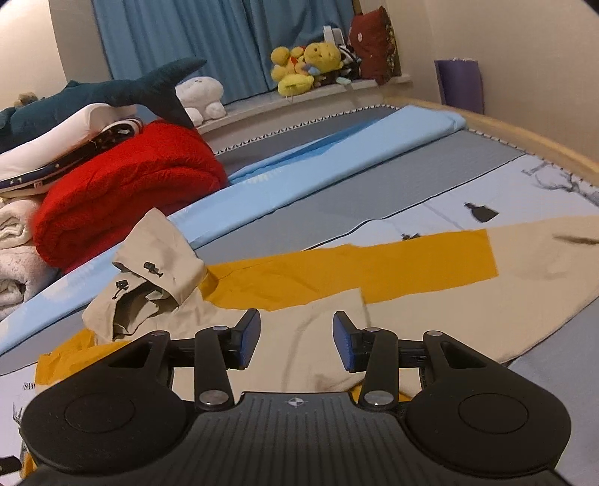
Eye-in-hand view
pixel 291,187 depth estimate = 0.655 meters
the dark blue plush shark seen at 123,90 distance from viewpoint = 0.623 meters
spatial distance the dark blue plush shark seen at 123,90 to pixel 82,328 = 0.677 meters
